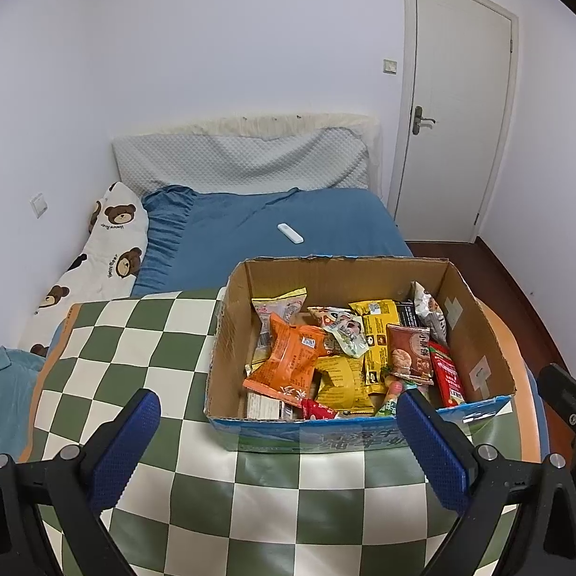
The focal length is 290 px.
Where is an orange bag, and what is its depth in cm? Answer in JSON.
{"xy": [283, 378], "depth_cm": 33.3}
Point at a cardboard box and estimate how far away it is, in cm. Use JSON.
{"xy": [336, 282], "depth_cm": 43.6}
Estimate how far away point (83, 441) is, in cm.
31.5
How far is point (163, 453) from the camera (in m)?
0.321
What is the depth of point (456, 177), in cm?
154.9
